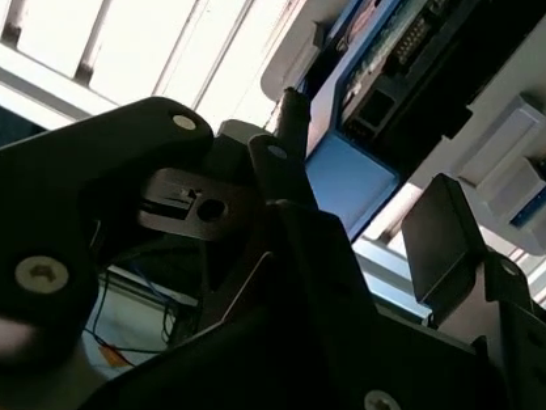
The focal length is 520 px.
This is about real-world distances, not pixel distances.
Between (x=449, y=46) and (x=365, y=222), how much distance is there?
0.154ft

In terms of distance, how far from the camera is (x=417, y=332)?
8.8 centimetres

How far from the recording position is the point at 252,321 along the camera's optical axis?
0.08 metres

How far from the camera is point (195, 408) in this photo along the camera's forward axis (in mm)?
65

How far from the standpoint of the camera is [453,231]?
0.444 ft

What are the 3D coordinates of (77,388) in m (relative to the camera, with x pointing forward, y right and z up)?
(0.070, -0.025, -0.024)

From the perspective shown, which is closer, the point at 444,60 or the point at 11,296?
the point at 11,296

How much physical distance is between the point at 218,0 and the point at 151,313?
3.841ft

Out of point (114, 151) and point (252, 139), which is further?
point (252, 139)

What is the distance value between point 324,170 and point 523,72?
0.18 m

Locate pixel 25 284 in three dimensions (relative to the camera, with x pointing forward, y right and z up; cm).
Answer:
(6.8, -3.1, -1.0)

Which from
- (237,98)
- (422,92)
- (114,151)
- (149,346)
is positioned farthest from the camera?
(149,346)

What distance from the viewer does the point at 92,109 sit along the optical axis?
0.30 m

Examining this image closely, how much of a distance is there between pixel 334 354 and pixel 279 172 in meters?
0.05

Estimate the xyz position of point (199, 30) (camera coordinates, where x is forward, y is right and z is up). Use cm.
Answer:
(27.0, -3.7, 9.0)

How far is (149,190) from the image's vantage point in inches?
4.08

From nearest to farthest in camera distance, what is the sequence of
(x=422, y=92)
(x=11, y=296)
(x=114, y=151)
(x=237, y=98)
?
(x=11, y=296)
(x=114, y=151)
(x=422, y=92)
(x=237, y=98)

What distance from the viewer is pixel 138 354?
142.3cm

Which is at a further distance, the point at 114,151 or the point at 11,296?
the point at 114,151

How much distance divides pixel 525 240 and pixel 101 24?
0.27 metres

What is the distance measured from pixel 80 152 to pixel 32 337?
0.04m

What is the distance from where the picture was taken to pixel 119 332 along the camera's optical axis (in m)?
1.38

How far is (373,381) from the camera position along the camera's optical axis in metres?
0.07
